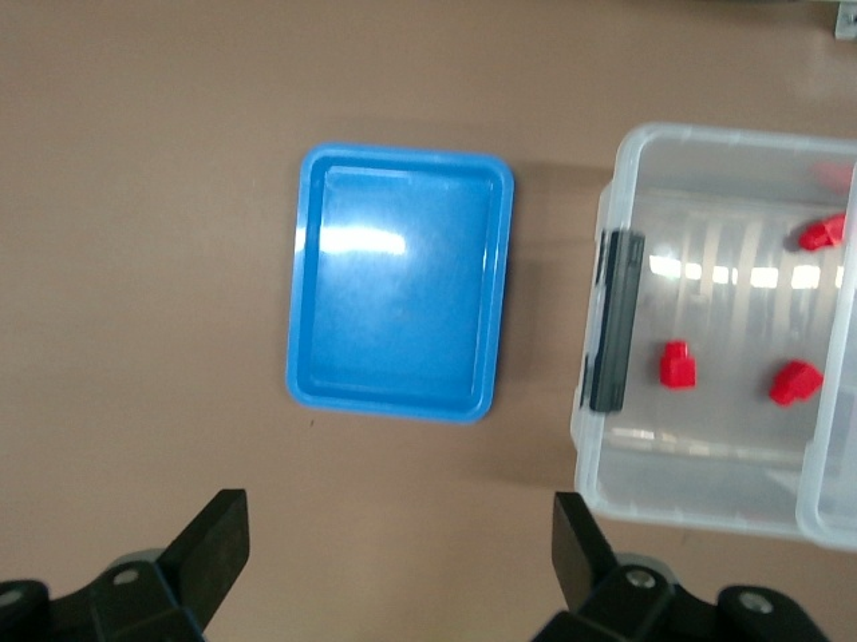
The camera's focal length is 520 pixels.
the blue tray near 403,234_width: 261mm.
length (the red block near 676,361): 59mm.
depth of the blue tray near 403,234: 667mm.
